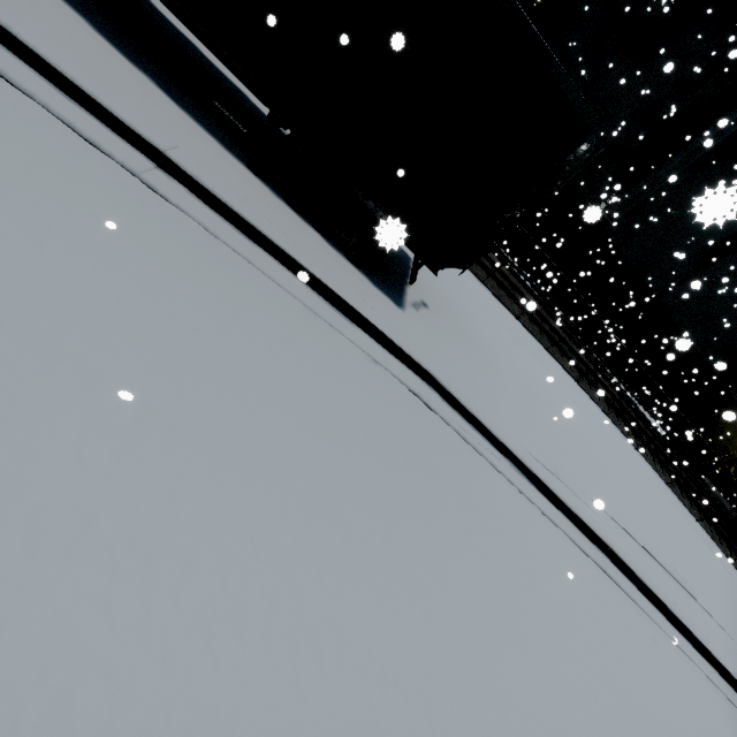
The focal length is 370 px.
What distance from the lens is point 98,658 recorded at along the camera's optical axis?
1.86 m

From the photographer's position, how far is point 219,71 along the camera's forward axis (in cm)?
706

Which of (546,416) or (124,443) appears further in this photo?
(546,416)

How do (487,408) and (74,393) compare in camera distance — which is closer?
(74,393)

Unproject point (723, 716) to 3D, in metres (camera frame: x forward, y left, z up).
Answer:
(6.46, -6.23, -6.11)

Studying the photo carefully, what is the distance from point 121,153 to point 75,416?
3.26m

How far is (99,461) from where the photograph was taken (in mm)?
2338

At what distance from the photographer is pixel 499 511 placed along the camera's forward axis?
5.30m

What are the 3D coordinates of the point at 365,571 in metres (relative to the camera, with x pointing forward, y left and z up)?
(3.21, 0.03, -1.77)

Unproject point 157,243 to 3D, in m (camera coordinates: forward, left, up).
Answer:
(3.77, 2.16, 1.28)

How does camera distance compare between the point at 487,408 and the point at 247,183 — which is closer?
the point at 247,183

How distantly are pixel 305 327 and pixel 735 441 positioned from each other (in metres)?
43.6

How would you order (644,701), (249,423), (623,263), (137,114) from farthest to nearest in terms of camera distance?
(623,263)
(644,701)
(137,114)
(249,423)

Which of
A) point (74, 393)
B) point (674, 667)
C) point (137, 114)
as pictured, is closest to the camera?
point (74, 393)

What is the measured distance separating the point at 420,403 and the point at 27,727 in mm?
4679

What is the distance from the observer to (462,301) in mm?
9500

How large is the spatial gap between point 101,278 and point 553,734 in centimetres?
595

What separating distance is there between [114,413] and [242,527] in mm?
1207

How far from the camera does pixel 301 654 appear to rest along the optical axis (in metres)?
2.50

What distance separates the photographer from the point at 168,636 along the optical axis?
82.2 inches

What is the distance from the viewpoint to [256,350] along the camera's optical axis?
384 cm

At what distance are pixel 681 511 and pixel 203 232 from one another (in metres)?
18.8

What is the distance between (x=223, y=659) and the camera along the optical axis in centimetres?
220
